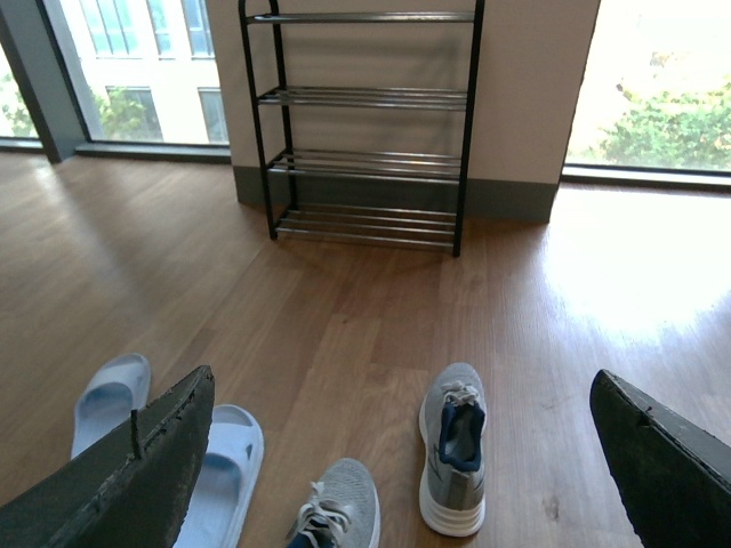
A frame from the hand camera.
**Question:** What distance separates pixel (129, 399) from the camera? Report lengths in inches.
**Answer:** The camera is 27.1 inches from pixel (129, 399).

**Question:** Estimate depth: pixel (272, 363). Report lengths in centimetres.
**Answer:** It's roughly 82.4 centimetres from the lens.

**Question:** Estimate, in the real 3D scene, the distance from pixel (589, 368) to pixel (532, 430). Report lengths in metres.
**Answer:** I get 0.192 metres.

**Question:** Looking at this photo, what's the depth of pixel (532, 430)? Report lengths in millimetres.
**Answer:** It's 695 millimetres away.

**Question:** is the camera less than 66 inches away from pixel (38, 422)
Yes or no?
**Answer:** yes

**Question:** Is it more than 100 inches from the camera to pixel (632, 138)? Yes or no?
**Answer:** no

